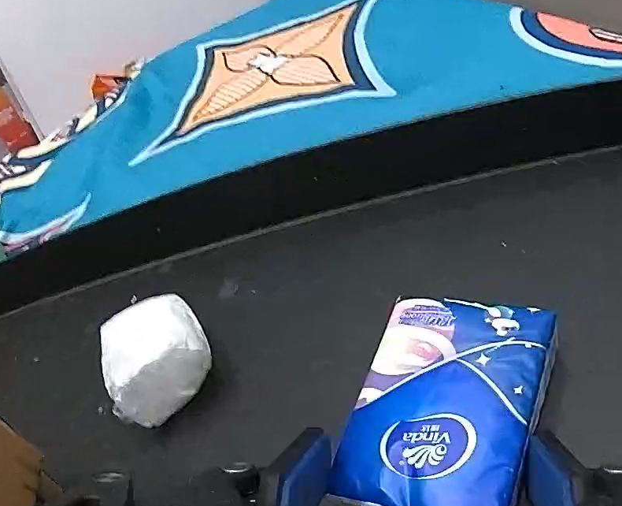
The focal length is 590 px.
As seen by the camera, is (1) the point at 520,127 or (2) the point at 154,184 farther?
(2) the point at 154,184

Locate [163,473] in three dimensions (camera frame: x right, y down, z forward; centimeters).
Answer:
(-5.5, 7.5, 19.2)

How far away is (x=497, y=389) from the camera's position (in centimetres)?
12.7

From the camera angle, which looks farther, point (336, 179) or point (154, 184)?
point (154, 184)

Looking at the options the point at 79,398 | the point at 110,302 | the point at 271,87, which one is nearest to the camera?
the point at 79,398

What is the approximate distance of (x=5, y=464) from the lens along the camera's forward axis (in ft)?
0.54

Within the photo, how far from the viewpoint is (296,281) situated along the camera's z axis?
23.5 centimetres

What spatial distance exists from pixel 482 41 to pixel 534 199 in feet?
0.54

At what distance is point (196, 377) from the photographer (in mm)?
203

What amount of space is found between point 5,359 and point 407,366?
0.25 meters

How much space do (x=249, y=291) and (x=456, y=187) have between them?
96 millimetres

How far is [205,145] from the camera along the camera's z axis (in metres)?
0.37

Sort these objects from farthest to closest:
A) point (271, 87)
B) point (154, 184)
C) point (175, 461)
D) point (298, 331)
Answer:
point (271, 87), point (154, 184), point (298, 331), point (175, 461)

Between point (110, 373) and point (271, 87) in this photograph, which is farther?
point (271, 87)

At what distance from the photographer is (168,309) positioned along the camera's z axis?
0.21 metres

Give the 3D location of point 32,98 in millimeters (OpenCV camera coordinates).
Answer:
(-698, -379, 1298)

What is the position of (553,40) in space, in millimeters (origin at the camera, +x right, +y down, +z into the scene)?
(136, -127, 307)

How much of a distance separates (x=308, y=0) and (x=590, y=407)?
0.46m

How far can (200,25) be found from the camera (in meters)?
1.40

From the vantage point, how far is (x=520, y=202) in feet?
0.72

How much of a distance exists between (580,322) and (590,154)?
0.09 m

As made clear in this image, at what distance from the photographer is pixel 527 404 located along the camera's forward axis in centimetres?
12.3

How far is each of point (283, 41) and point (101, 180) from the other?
17.8 cm
